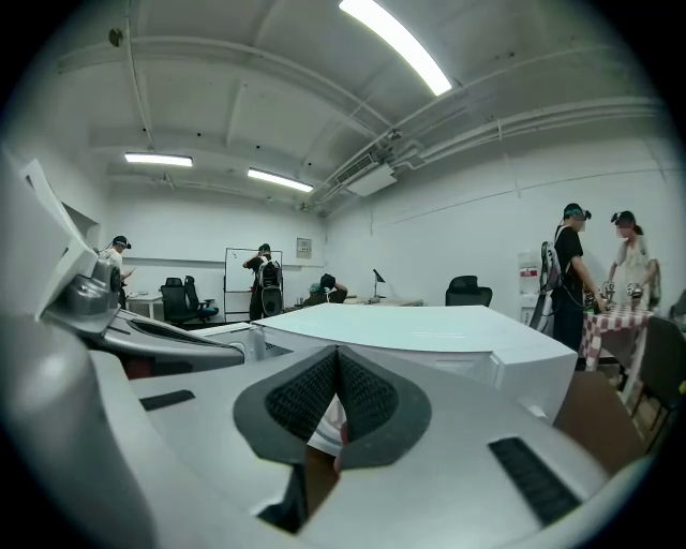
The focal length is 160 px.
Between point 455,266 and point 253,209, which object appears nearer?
point 455,266

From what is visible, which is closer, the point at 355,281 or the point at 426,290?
the point at 426,290

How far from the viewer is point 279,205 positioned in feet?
12.951

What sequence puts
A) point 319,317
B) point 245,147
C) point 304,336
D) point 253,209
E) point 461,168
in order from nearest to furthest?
point 304,336 → point 319,317 → point 461,168 → point 245,147 → point 253,209

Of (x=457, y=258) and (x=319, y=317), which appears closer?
(x=319, y=317)

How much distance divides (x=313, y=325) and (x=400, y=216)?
9.603ft

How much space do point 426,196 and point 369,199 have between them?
1.319 meters

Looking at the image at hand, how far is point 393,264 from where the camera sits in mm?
2848

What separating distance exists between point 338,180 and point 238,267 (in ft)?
8.757

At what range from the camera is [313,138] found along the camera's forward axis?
7.494 feet

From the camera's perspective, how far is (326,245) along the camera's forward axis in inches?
181.34

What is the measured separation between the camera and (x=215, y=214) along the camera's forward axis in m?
3.059

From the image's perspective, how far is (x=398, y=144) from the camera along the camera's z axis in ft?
6.867

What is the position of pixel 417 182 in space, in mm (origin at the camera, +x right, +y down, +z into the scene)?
(1317, -1498, 2455)

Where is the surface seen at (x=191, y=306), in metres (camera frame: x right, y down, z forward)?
(-2.938, 0.719, 2.469)

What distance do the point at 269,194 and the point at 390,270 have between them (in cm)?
316.6

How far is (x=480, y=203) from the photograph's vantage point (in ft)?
5.551

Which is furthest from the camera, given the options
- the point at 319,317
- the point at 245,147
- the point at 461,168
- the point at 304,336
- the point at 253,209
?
the point at 253,209

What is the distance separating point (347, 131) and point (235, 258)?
126.13 inches

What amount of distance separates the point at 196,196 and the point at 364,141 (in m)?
3.742

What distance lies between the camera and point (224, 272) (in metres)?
3.213

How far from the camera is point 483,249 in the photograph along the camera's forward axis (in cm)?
169.1

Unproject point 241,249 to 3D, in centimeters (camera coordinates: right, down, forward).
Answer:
(-212.2, -43.2, 313.4)
